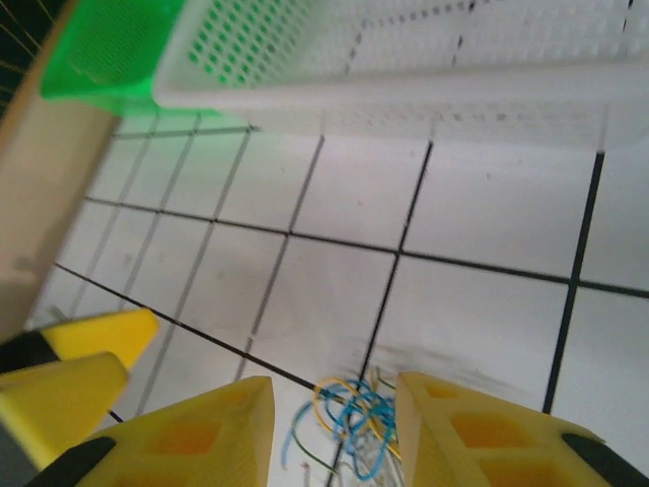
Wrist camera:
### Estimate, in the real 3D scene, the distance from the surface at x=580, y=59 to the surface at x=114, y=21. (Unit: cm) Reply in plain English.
Straight-line distance, the surface at x=580, y=59 to the surface at x=114, y=21: 63 centimeters.

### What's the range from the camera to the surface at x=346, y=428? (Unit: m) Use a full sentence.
The surface at x=346, y=428 sits 0.24 meters from the camera.

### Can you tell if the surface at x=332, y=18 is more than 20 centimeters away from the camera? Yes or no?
Yes.

